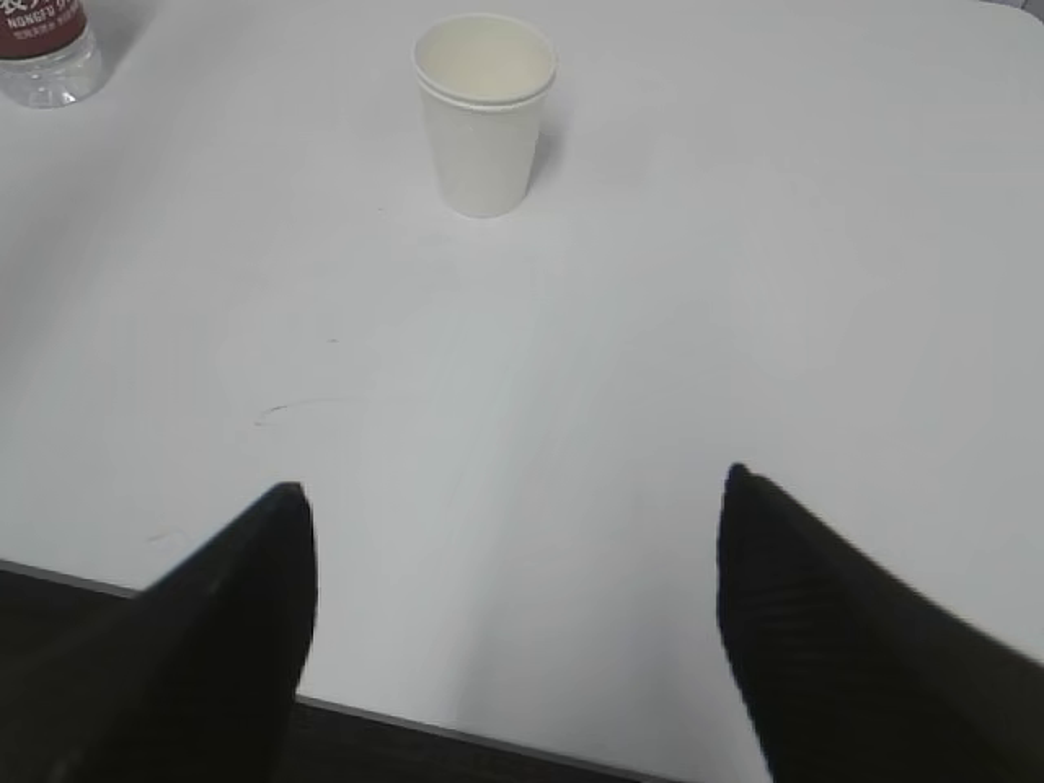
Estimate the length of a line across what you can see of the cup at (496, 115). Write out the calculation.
True span ≈ 5.9 cm
Opposite edges: (424, 115), (540, 115)
Span in pixels = 540 - 424 = 116 px
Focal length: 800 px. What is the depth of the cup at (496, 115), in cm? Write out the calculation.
Depth = focal length × true span / span in pixels = 800 × 5.9 / 116 = 40.7 cm
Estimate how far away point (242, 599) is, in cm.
9.2
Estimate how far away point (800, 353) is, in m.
0.42
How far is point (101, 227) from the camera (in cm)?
44.3
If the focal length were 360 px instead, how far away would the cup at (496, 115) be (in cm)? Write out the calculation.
Depth = focal length × true span / span in pixels = 360 × 5.9 / 116 = 18.3 cm
